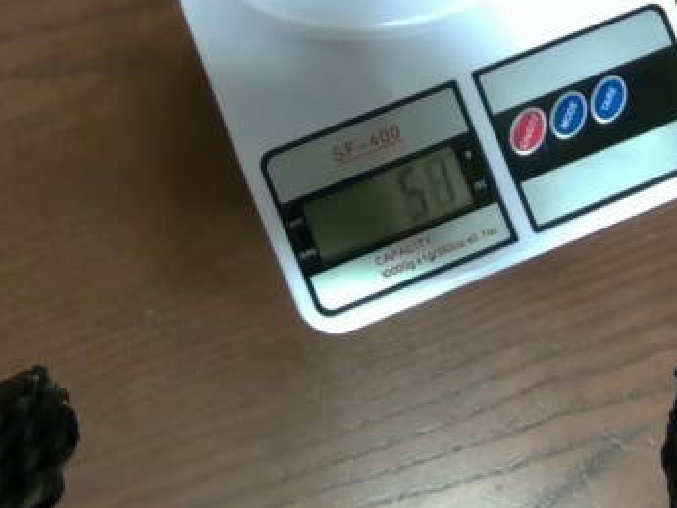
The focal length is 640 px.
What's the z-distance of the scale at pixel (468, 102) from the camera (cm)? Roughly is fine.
21
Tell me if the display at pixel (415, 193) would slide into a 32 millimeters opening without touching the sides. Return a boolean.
true
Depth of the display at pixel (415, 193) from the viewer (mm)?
204
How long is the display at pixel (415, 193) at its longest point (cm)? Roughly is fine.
5
